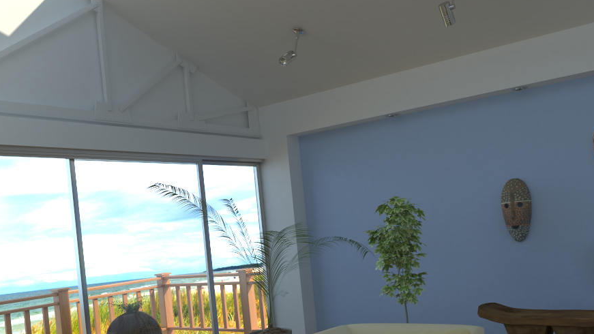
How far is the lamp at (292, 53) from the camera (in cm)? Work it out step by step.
Opposite edges: (301, 28), (283, 65)
Real size ≈ 34.5 cm
Apparent size = √((301 - 283)² + (65 - 28)²) = 41 px
Focal length ≈ 600 px
Depth = focal length · real size / apparent size = 600 · 34.5 / 41 = 504.9 cm
